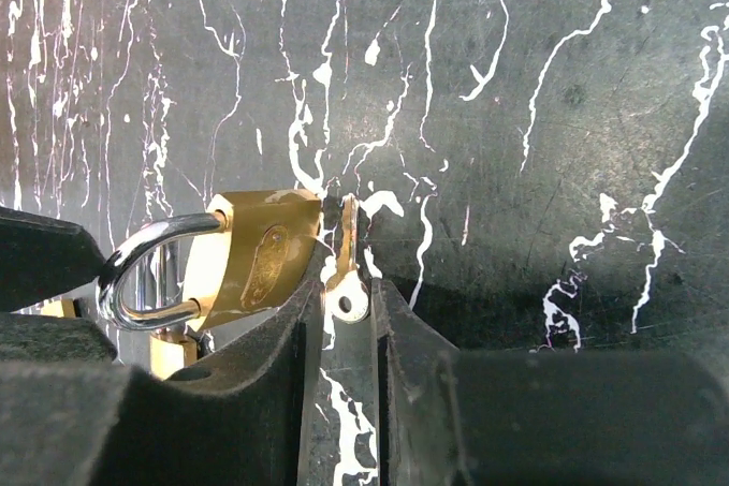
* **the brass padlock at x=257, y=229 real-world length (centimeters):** 7.1
